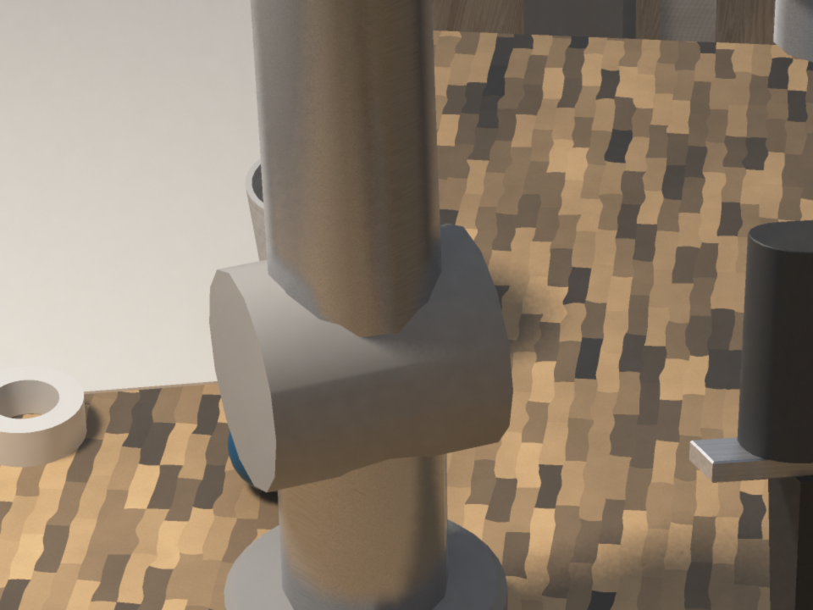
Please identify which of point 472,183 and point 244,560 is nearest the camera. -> Going with point 244,560.
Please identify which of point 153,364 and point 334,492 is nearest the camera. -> Going with point 334,492.
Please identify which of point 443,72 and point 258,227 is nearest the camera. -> Going with point 258,227.
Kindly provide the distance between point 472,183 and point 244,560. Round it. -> Approximately 0.4 m.
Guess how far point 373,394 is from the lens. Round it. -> Point 373,394 sits about 1.3 m away.
